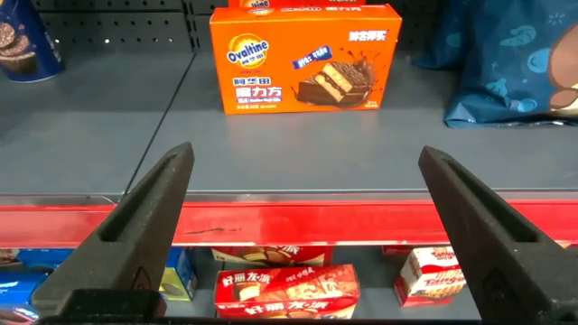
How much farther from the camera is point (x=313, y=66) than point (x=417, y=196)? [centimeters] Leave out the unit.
5.2
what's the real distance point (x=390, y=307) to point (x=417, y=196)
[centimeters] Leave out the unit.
40.9
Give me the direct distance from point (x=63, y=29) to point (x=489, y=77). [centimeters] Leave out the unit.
54.7
